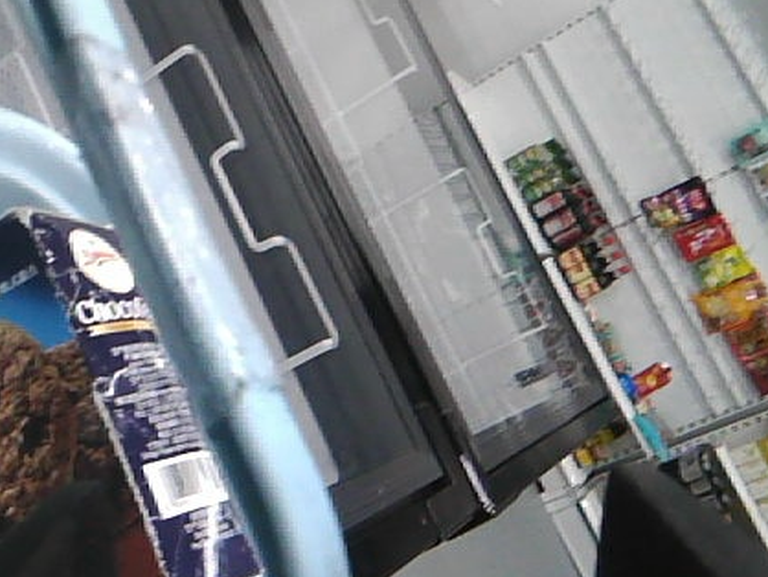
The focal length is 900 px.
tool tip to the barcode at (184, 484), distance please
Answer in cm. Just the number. 13.7
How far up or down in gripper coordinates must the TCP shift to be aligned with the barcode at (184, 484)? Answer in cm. 6.5 down
